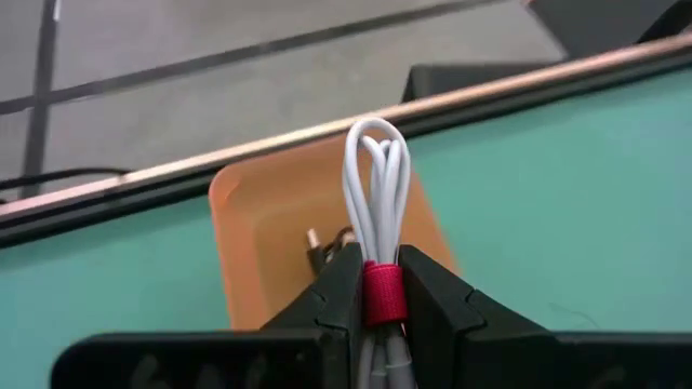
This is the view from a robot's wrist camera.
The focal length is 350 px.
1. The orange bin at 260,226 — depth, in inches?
roughly 11.1 in
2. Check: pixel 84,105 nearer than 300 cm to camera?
yep
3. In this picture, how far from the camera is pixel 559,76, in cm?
roughly 33.4 cm
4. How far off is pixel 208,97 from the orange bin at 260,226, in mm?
roughly 1343 mm
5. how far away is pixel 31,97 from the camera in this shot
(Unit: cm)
roughly 145.1 cm
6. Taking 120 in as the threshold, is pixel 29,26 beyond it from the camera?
nope
